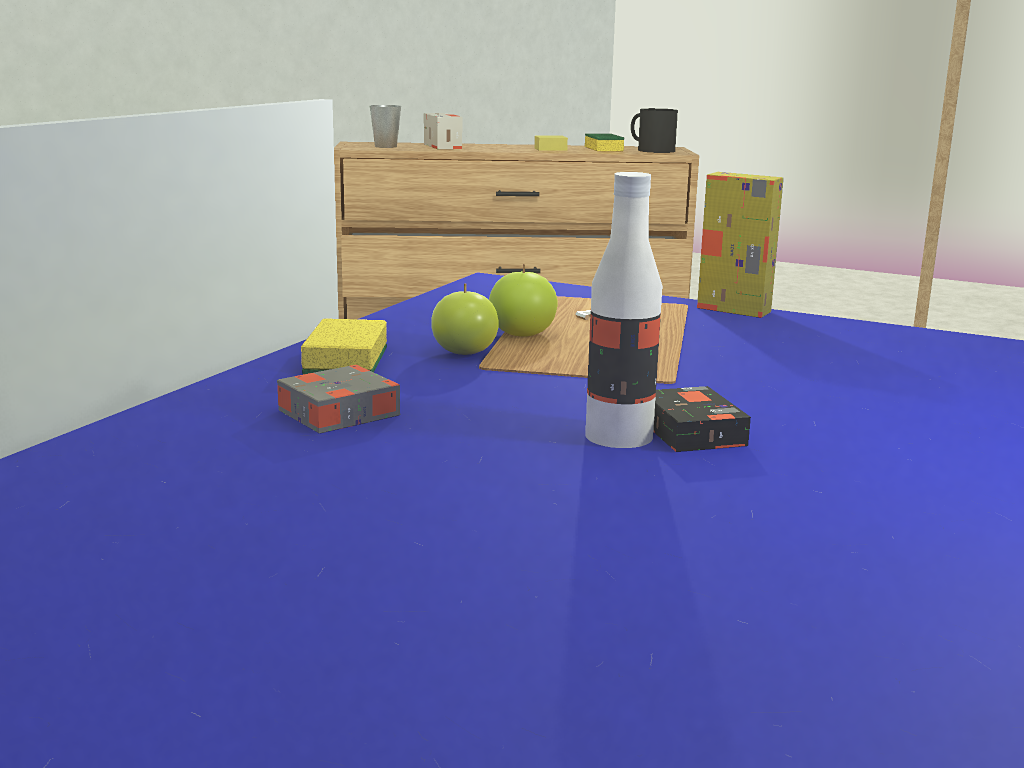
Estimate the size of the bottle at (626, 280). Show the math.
Actual size ≈ 23.4 cm
Edge pixels: (619, 447), (632, 172)
Size in the image = √((632 − 619)² + (447 − 172)²) = 275 px
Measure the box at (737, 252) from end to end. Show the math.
Actual size ≈ 17.5 cm
Edge pixels: (732, 313), (745, 174)
Size in the image = √((745 − 732)² + (313 − 174)²) = 140 px
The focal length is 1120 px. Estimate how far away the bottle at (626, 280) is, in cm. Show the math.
Distance from the camera = focal length × actual size ÷ size in the image = 1120 × 23.4 ÷ 275 = 95.3 cm
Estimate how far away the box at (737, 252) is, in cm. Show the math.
Distance from the camera = focal length × actual size ÷ size in the image = 1120 × 17.5 ÷ 140 = 140.0 cm
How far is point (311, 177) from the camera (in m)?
1.67
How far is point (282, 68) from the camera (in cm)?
494.7
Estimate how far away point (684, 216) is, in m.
2.72
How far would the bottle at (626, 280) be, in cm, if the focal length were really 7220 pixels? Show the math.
Distance from the camera = focal length × actual size ÷ size in the image = 7220 × 23.4 ÷ 275 = 614.4 cm
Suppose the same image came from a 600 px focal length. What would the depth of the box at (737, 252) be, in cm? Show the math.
Distance from the camera = focal length × actual size ÷ size in the image = 600 × 17.5 ÷ 140 = 75.0 cm
